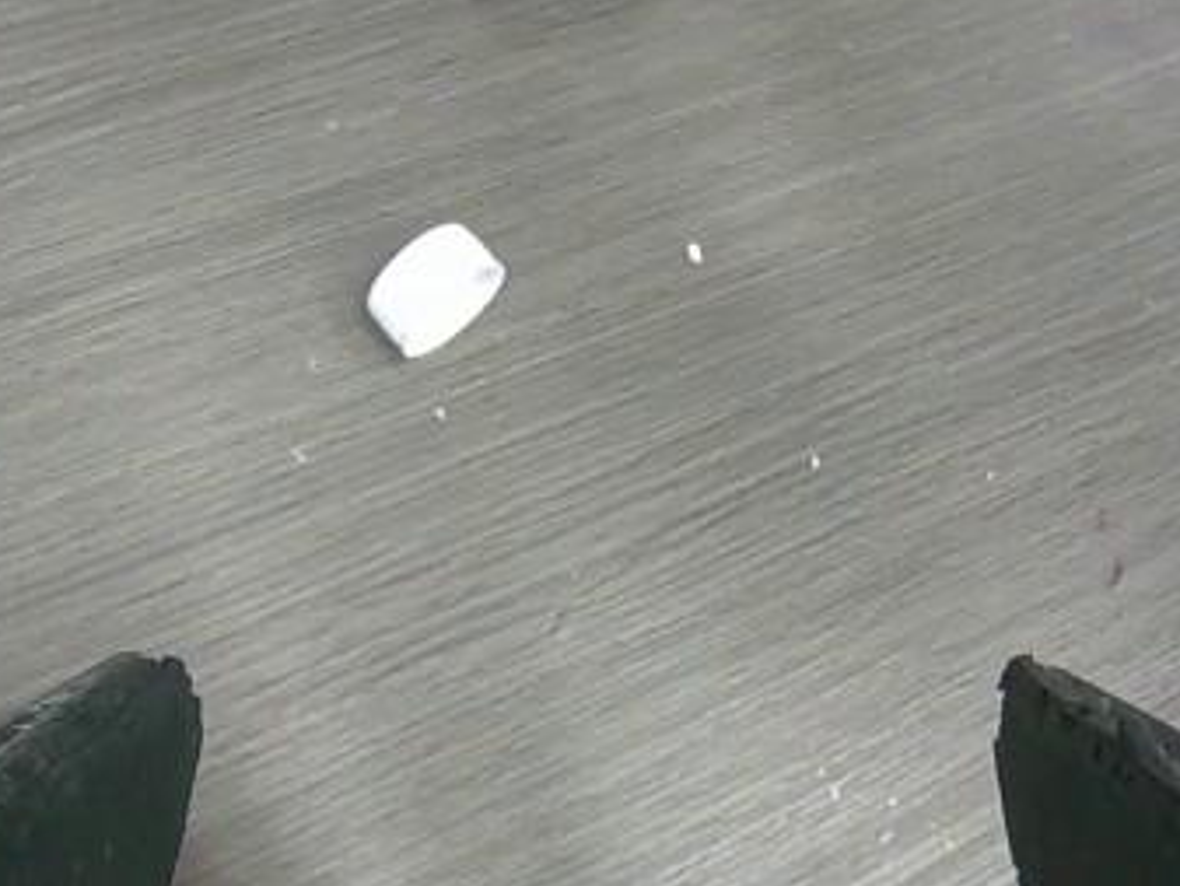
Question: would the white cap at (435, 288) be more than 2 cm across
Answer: Yes.

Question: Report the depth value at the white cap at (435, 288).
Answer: Roughly 315 mm.

